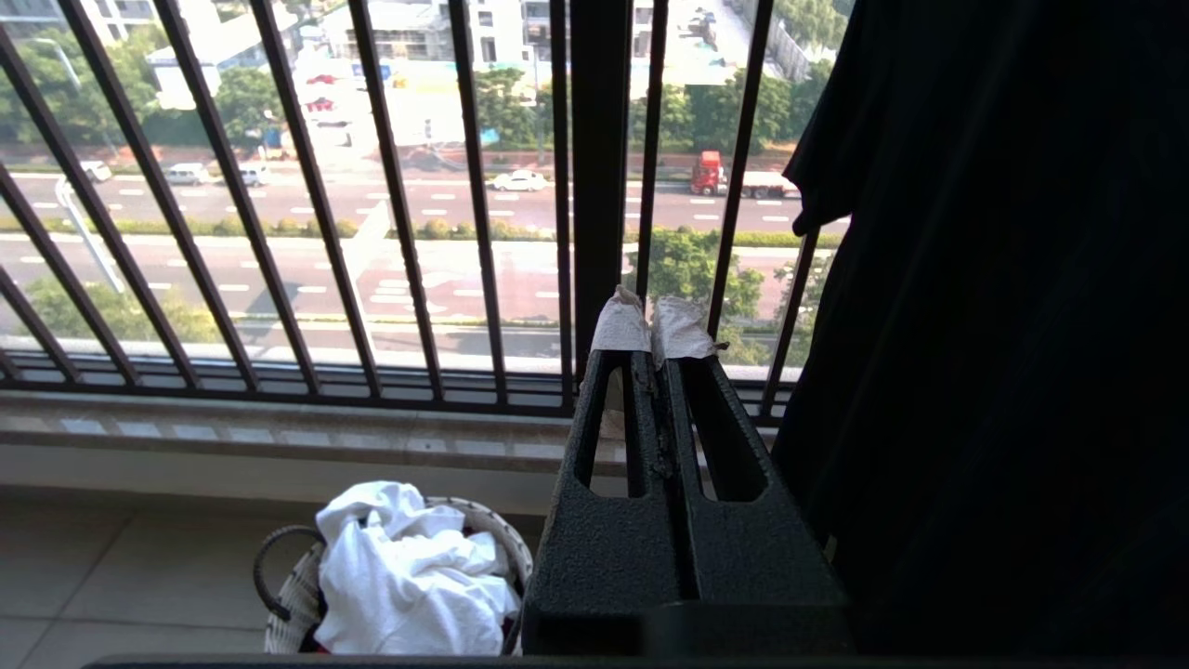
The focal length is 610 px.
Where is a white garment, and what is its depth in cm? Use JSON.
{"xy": [423, 600], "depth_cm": 82.6}
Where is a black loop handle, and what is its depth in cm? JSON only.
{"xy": [307, 531], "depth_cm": 94.9}
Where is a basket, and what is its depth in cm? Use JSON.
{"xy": [299, 605], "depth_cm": 93.3}
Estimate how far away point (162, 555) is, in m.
1.32
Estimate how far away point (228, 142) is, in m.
0.92
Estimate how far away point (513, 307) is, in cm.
113.5
